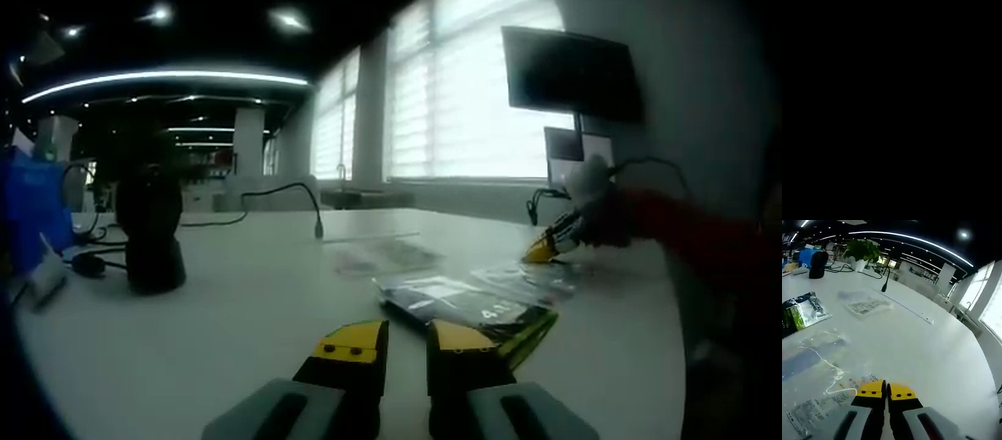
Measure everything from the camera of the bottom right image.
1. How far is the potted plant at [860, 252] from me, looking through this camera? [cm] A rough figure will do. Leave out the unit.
60
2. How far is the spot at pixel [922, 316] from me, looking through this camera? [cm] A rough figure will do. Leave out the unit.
37
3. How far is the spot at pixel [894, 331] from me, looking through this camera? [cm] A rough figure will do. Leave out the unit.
23
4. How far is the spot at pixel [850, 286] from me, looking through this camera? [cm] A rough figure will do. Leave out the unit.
35
